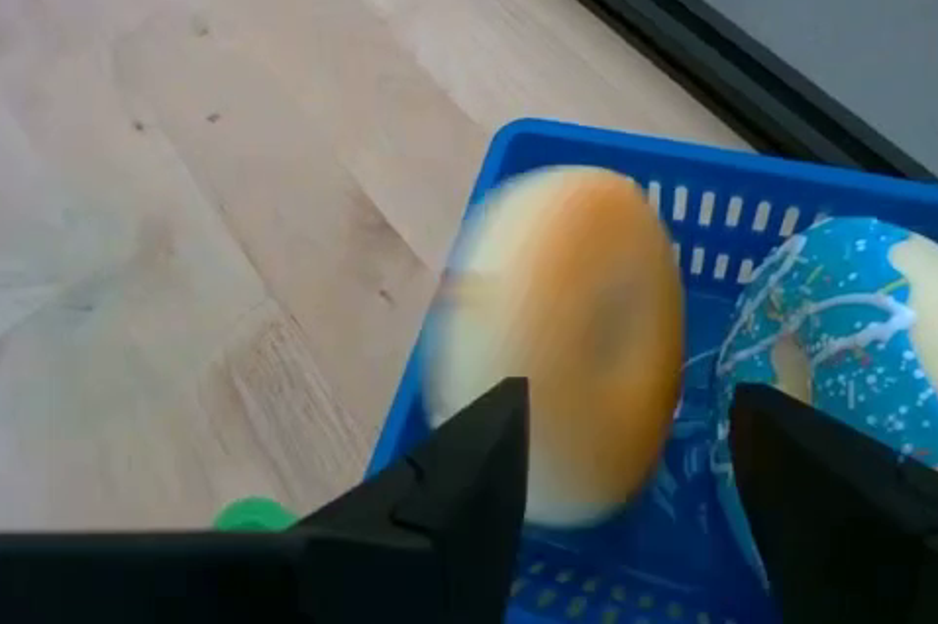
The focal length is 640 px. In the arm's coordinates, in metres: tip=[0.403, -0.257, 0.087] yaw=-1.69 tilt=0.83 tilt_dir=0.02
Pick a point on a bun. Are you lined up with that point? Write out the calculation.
Bun: pixel (560, 340)
Where the gripper would land, going straight down: (636, 449)
Error right in the image ≈ -0.013 m
Error up in the image ≈ 0.016 m
Image right, in the arm's axes = (cos(yaw), sin(yaw)) = (cos(-1.69), sin(-1.69)) = (-0.119, -0.993)
Image up, in the arm's axes = (-sin(yaw), cos(yaw)) = (0.993, -0.119)
Move = error right × image right + error up × image up = -0.013 × (-0.119, -0.993) + 0.016 × (0.993, -0.119) = (0.017, 0.011) m
New position = tip + move = (0.403, -0.257) + (0.017, 0.011) = (0.420, -0.246) m
Length of the move = √(0.017² + 0.011²) = 0.02025 m
Lined up (within 0.02 m)? 0.02025 ≥ 0.02, so no
